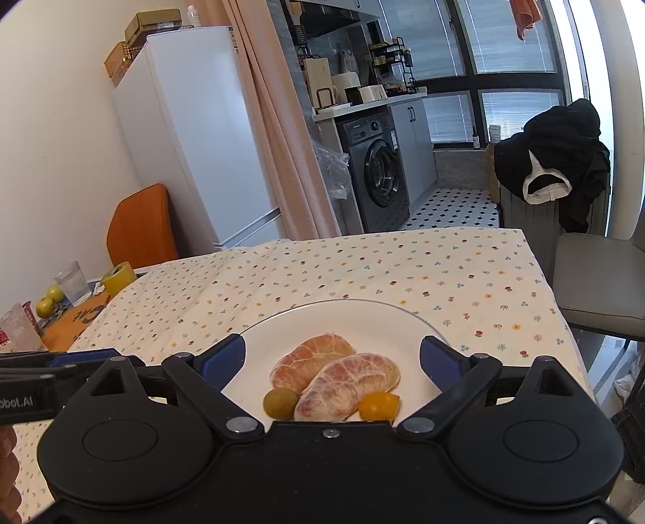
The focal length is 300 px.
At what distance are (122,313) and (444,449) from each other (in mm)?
563

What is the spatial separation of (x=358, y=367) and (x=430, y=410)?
158mm

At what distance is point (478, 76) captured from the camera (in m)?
1.872

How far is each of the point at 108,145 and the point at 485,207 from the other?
2.423 metres

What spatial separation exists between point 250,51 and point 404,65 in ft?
5.570

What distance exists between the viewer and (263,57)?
987 millimetres

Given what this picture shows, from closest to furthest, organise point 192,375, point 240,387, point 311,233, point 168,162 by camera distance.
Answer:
point 192,375
point 240,387
point 168,162
point 311,233

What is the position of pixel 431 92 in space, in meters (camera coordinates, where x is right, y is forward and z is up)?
(0.870, 2.205, 1.524)

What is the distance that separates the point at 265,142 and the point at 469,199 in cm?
175.5

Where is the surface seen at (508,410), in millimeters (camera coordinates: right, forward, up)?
(40, 55, -33)

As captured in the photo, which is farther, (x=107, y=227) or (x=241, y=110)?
(x=107, y=227)

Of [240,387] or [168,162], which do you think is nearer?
[240,387]

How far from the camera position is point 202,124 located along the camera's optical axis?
909 millimetres

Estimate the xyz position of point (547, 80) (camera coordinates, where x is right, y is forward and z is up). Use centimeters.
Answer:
(163.8, 150.2, 141.9)

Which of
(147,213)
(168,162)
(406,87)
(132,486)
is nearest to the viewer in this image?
(132,486)

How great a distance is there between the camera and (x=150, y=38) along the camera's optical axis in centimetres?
65.7

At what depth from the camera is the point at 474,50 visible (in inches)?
69.11

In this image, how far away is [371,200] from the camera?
1.742 metres

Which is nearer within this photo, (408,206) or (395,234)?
(395,234)

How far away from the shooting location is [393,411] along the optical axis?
0.176 m

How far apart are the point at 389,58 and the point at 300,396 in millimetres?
2751

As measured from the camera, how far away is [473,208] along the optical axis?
207.2 centimetres

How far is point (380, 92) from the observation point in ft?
5.603
